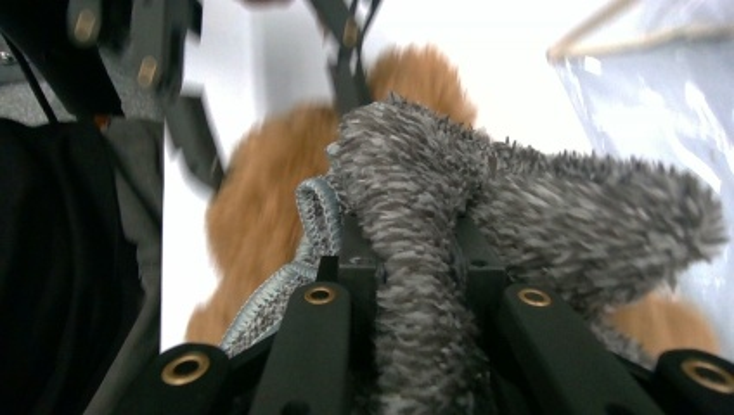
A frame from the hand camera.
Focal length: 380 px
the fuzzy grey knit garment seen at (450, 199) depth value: 93 mm
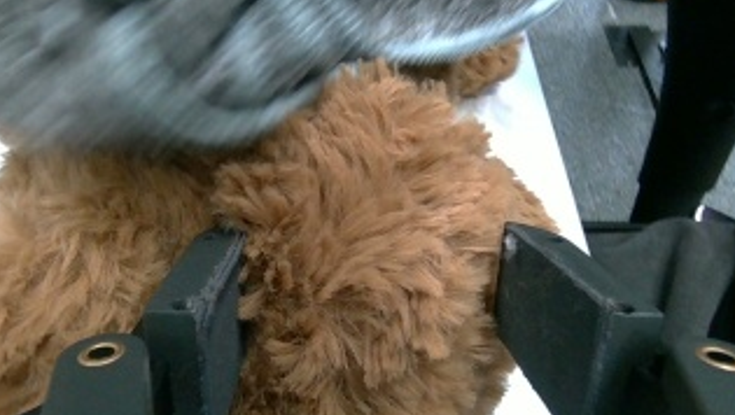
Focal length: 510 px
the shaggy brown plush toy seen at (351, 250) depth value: 81 mm
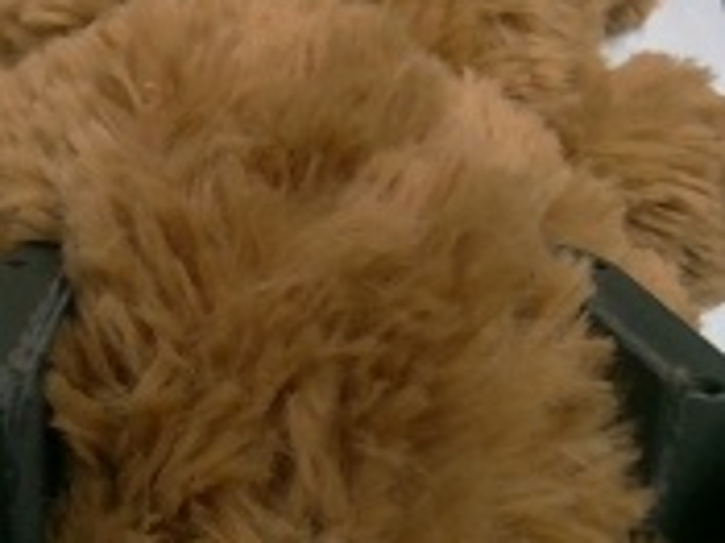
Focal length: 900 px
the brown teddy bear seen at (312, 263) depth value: 86 mm
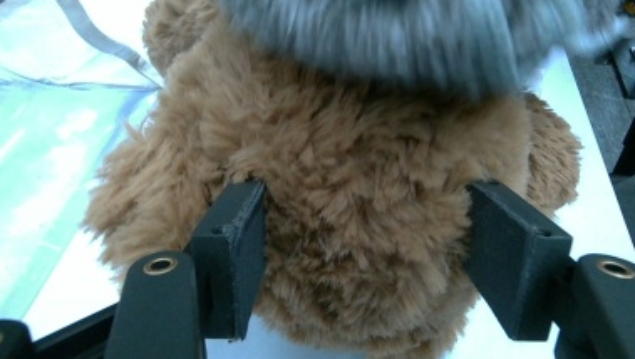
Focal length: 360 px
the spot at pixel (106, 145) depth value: 248 mm
